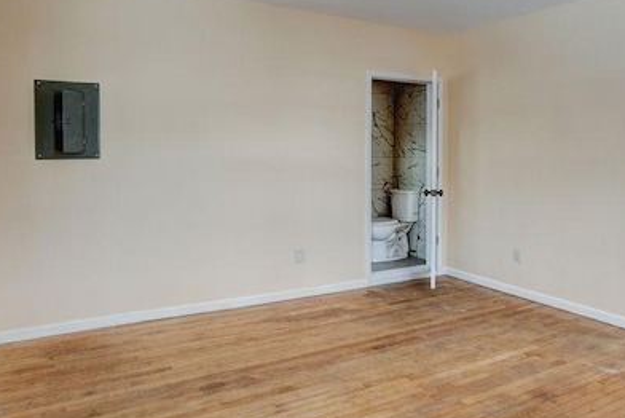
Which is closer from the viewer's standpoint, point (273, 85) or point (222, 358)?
point (222, 358)

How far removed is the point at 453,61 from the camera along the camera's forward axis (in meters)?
5.24

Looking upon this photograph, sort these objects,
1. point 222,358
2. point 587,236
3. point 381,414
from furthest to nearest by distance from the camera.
point 587,236, point 222,358, point 381,414

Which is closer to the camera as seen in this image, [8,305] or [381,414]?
[381,414]

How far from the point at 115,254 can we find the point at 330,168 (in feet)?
6.37

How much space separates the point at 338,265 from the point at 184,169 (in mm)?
1687

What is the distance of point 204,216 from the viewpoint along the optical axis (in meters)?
4.21

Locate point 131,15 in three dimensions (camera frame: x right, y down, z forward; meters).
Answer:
(-1.31, -1.41, 3.83)

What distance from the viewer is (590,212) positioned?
4013 mm

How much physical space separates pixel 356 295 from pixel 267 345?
1387 mm

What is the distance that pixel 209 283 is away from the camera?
4285mm

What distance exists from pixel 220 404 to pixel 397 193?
3775 millimetres

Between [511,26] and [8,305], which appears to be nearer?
[8,305]

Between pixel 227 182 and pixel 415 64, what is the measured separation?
2264 millimetres

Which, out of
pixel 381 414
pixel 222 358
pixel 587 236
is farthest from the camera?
pixel 587 236

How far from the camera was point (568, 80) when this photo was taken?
4103mm

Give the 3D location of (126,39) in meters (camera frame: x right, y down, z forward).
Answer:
(-1.34, -1.24, 3.84)

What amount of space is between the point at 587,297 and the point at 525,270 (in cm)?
62

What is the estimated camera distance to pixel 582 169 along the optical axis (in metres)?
4.05

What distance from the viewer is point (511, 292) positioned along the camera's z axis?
4.74 m

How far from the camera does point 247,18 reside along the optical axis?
425 cm

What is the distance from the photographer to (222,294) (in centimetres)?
435

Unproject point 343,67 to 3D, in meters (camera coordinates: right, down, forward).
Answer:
(0.29, -1.30, 4.75)
